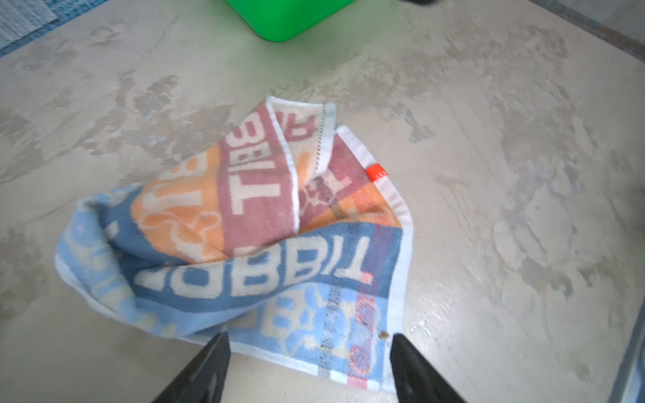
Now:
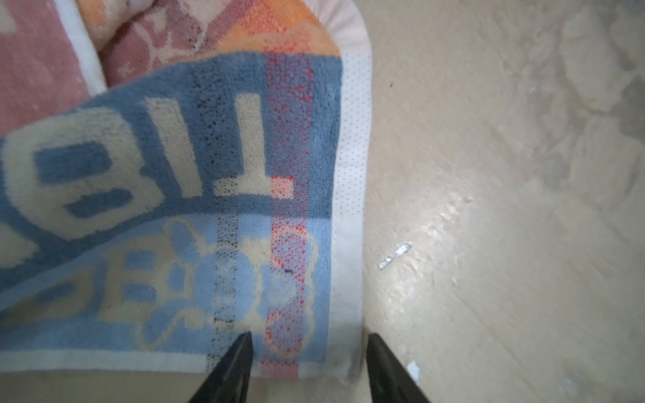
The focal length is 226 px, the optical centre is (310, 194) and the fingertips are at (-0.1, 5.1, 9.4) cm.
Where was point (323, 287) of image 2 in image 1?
[382, 336]
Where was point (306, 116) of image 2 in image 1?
[386, 249]
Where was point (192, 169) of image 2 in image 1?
[334, 263]
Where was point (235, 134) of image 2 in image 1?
[355, 251]
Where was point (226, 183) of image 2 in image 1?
[340, 270]
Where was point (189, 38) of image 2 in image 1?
[326, 197]
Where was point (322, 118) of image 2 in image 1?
[392, 251]
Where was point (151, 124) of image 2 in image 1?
[333, 245]
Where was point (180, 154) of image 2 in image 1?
[336, 257]
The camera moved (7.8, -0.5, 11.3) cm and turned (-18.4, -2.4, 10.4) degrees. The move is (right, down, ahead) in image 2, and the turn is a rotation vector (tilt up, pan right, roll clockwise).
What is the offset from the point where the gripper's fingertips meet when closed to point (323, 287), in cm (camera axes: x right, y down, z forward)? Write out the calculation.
Match in image 1: (382, 336)
Lens distortion: small
With the camera's turn undone = (382, 336) rotated by (18.4, 2.4, -10.4) degrees = (399, 237)
Shift in x = 399 − 323 = 76 px
Pixels from centre = 399 − 310 = 89 px
Depth = (focal length × move right − pixels from centre × move ahead) ÷ shift = (226 × 7.8 − 89 × 11.3) ÷ 76 = (1762.8 − 1005.7) ÷ 76 = 757.1 ÷ 76 = 10.0 cm
Right of the camera ≈ 0.6 cm
Down from the camera ≈ 3.9 cm
Offset = (right, down, depth) − fingertips = (0.6, 3.9, 10.0) − (-0.1, 5.1, 9.4) = (0.7, -1.2, 0.6) cm
If I closed now, would that point be between the fingertips? maybe
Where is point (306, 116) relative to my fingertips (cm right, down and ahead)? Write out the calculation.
Match in image 1: (386, 249)
Lens distortion: small
With the camera's turn undone = (386, 249) rotated by (18.4, 2.4, -10.4) degrees = (398, 161)
Shift in x = 398 − 306 = 92 px
Pixels from centre = 398 − 310 = 88 px
Depth = (focal length × move right − pixels from centre × move ahead) ÷ shift = (226 × 7.8 − 88 × 11.3) ÷ 92 = (1762.8 − 994.4) ÷ 92 = 768.4 ÷ 92 = 8.4 cm
Right of the camera ≈ -0.1 cm
Down from the camera ≈ -2.7 cm
Offset = (right, down, depth) − fingertips = (-0.1, -2.7, 8.4) − (-0.1, 5.1, 9.4) = (0.0, -7.8, -1.0) cm
If I closed now, would that point be between the fingertips? no
